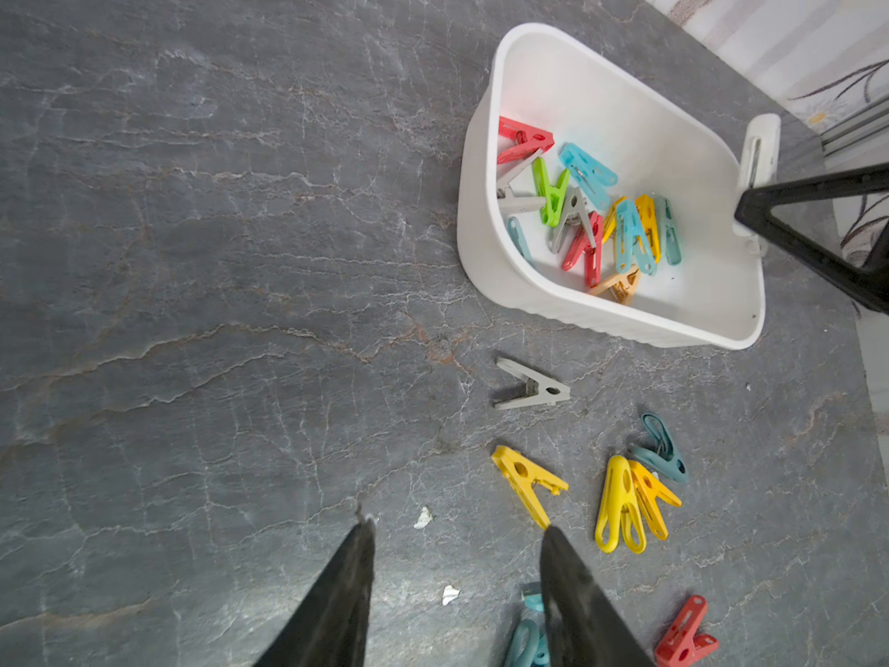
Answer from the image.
Question: The teal clothespin at [668, 237] vs the white clothespin at [546, 390], closer to tool tip?
Answer: The white clothespin.

Question: How far forward is the white plastic storage box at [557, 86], measured from the fingertips along where the gripper points?
Answer: ~235 mm.

Question: What direction, left or right, puts the gripper in line with the white plastic storage box?
Answer: Right.

Question: How big is the sideways gap from the hand to the light-blue clothespin at [594, 177], and which way?
Answer: Right by 114 mm.

Question: Sideways and up-down adjustment to point the claw at the green clothespin at [553, 195]?
Answer: Right by 75 mm and up by 46 mm.

